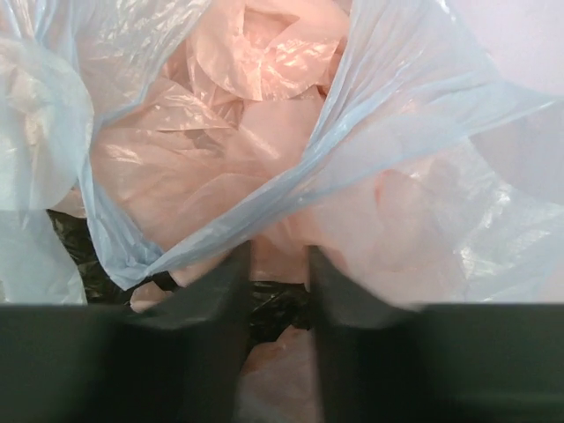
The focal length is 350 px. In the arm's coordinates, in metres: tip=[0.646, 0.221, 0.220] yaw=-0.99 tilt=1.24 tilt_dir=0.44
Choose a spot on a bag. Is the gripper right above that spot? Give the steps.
Bag: at (429, 197)
Where the gripper would land: (276, 252)
Error right in the picture ~ 0.066 m
Error up in the picture ~ 0.028 m
Picture right, in the arm's axes = (cos(yaw), sin(yaw)) = (cos(-0.99), sin(-0.99)) = (0.549, -0.836)
Picture up, in the arm's axes = (-sin(yaw), cos(yaw)) = (0.836, 0.549)
Move = error right * picture right + error up * picture up = 0.066 * (0.549, -0.836) + 0.028 * (0.836, 0.549) = (0.060, -0.040) m
Target = tip + move = (0.646, 0.221) + (0.060, -0.040) = (0.706, 0.181) m
Distance to move = sqrt(0.060**2 + (-0.040)**2) = 0.072 m
Lined up (within 0.02 m)? 0.072 >= 0.02, so no
